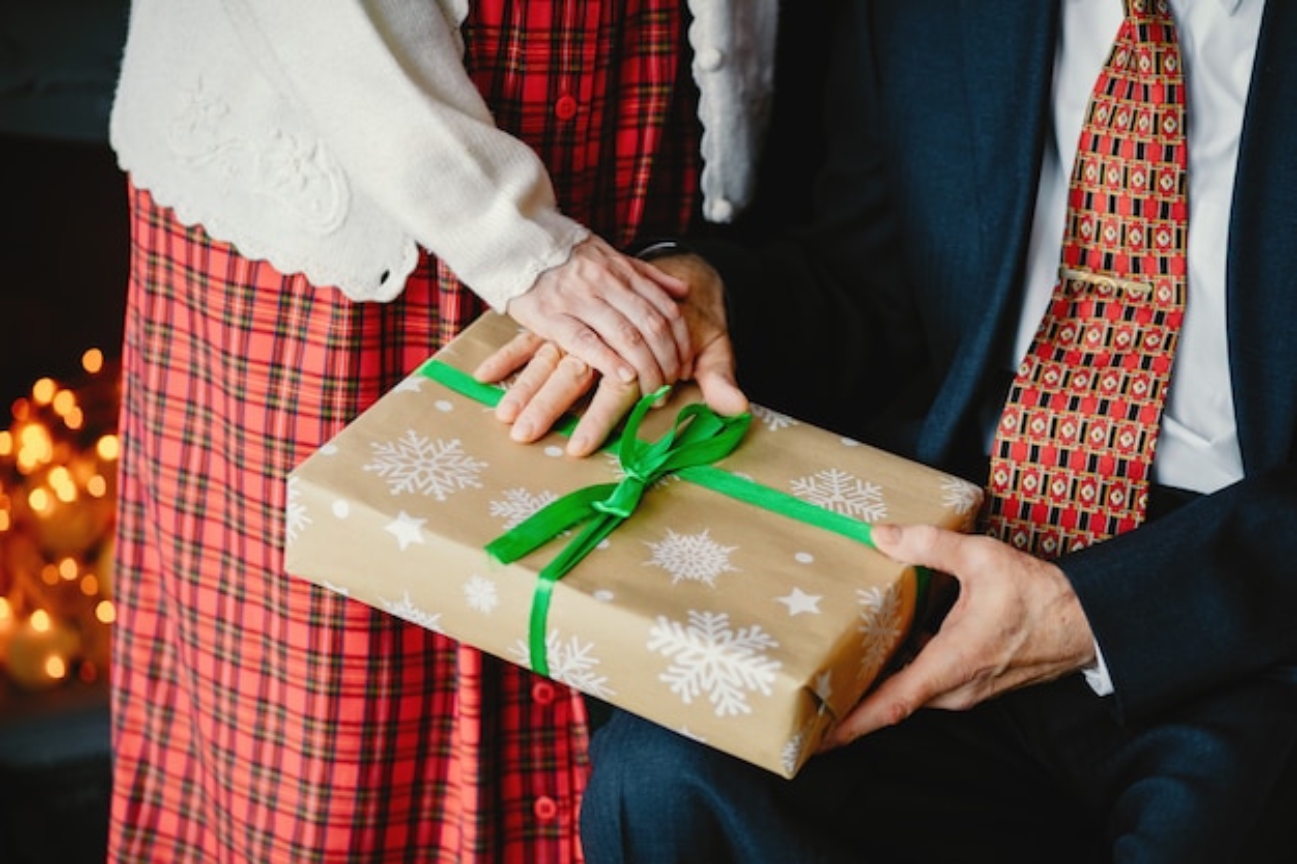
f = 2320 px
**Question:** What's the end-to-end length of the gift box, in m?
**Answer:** 0.33

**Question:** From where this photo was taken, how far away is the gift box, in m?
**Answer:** 1.20

